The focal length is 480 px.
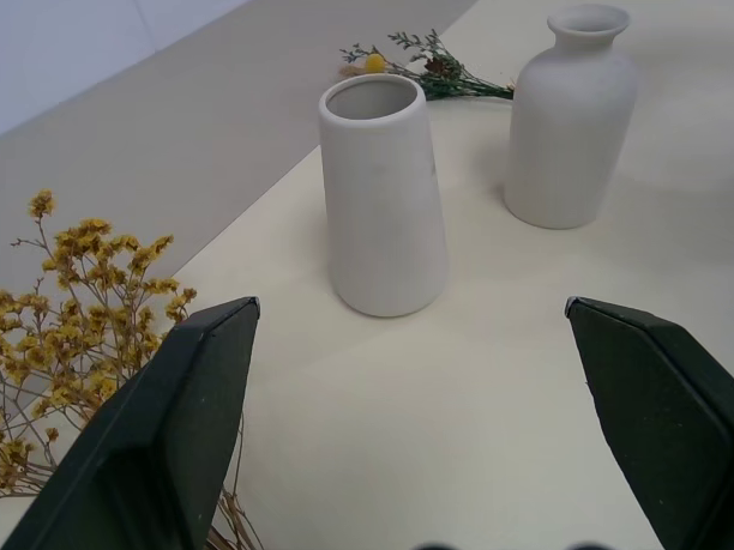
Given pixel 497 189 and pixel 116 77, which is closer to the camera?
pixel 497 189

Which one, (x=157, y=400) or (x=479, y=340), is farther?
(x=479, y=340)

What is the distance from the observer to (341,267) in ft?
1.021

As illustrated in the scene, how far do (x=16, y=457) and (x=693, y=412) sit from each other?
296 mm

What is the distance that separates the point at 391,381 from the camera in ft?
0.939

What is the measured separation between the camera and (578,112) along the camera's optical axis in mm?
291

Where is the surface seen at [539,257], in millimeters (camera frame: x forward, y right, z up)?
(339, 125, 13)

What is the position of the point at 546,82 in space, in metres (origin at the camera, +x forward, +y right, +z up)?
(0.295, 0.113, 0.122)

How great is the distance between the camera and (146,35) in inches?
28.14

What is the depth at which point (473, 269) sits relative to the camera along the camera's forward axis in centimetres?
33.8

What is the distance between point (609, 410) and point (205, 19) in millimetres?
896

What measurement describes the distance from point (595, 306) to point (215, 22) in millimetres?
833

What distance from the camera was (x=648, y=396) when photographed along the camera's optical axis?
75 mm

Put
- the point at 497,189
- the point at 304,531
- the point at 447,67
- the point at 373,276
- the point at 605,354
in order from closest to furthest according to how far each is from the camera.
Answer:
the point at 605,354 → the point at 304,531 → the point at 373,276 → the point at 497,189 → the point at 447,67

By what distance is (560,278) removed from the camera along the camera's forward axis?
0.323m

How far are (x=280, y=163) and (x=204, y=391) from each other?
16.28 inches

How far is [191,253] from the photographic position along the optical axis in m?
0.392

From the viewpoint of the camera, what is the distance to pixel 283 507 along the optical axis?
242mm

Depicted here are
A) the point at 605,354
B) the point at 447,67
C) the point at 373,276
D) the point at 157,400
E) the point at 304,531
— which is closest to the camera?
the point at 157,400

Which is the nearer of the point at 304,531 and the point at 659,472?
the point at 659,472

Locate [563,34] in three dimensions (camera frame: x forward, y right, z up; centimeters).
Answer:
(28.1, 11.9, 14.6)

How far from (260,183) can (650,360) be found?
40.8cm
